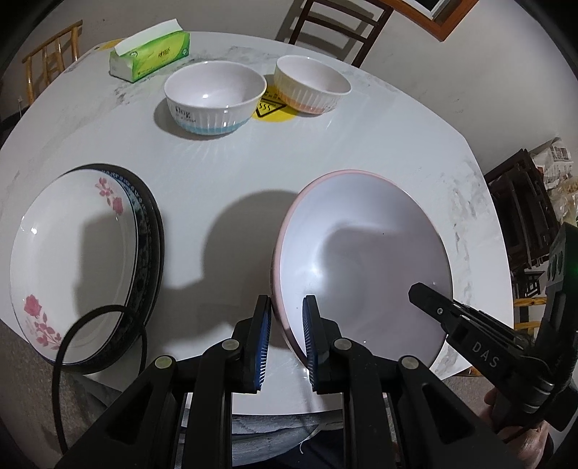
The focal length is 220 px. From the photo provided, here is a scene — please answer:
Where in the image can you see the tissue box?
(152, 54)

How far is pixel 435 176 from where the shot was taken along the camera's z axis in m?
0.352

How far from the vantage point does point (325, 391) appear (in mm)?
64

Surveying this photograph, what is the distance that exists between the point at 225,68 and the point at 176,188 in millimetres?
171

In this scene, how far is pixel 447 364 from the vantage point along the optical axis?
0.229 meters

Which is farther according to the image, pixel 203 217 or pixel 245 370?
pixel 203 217

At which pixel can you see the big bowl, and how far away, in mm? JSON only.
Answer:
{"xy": [361, 253], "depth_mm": 200}

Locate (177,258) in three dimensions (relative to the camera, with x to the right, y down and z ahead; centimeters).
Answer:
(-9.8, 1.2, 17.9)

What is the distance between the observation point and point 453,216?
1.083ft

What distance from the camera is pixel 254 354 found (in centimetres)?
7.3

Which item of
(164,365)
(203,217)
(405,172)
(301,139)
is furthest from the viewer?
(405,172)

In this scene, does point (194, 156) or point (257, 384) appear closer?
point (257, 384)

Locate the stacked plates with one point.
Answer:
(83,260)

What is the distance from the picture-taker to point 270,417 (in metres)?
0.171

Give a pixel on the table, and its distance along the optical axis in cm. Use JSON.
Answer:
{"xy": [289, 173], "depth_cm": 24.3}

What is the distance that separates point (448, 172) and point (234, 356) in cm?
52.8

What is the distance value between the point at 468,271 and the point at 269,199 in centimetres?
36.4

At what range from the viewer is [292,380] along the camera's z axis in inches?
6.85

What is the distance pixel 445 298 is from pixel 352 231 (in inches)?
3.90

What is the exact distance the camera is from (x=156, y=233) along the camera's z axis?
0.155 metres

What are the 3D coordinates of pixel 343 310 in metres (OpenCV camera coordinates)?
(0.050, 0.059, 0.191)
